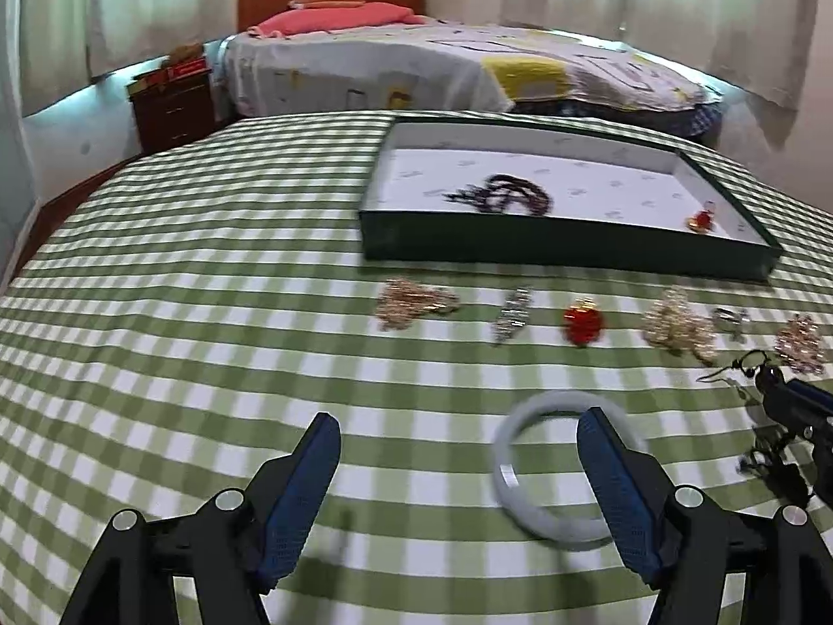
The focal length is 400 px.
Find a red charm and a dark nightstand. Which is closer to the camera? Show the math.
Red charm: at (583, 322), depth ≈ 20.5 cm
Dark nightstand: at (177, 112), depth ≈ 146.1 cm
Comparison: 20.5 < 146.1
Answer: red charm
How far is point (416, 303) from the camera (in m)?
0.219
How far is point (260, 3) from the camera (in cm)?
159.8
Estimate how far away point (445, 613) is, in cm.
10.9
